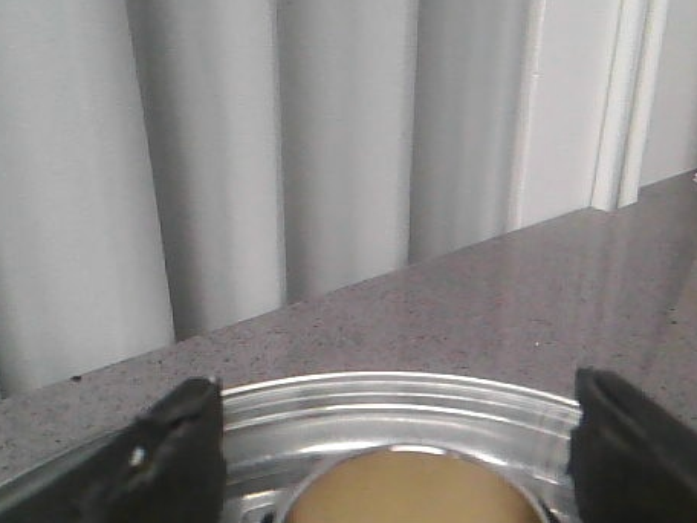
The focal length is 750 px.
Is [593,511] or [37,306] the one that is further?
[37,306]

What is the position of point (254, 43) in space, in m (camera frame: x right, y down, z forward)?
(-0.059, -0.138, 0.482)

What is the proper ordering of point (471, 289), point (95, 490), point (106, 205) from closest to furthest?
point (95, 490) < point (106, 205) < point (471, 289)

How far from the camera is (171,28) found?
1.565 feet

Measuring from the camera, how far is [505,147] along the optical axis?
2.263 feet

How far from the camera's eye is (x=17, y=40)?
0.41 m

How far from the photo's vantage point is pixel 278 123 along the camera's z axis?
521mm

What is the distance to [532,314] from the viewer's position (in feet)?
1.87

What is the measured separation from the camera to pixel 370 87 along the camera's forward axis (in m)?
0.56

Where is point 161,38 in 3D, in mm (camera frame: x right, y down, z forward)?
(-116, -139, 479)

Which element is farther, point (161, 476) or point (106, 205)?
point (106, 205)

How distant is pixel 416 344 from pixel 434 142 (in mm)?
197

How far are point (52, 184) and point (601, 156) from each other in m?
0.54

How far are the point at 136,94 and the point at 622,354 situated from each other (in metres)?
0.36

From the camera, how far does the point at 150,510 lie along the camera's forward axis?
0.277 feet

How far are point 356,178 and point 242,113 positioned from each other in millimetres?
118

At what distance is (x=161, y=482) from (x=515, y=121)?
64.3 cm

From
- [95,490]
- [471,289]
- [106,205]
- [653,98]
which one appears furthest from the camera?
[653,98]

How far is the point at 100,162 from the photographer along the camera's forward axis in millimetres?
457

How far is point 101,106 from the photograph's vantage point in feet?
1.46

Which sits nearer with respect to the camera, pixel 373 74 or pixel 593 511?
pixel 593 511

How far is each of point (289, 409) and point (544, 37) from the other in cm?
52.9

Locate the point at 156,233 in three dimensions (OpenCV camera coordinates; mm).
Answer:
(-124, -18, 499)
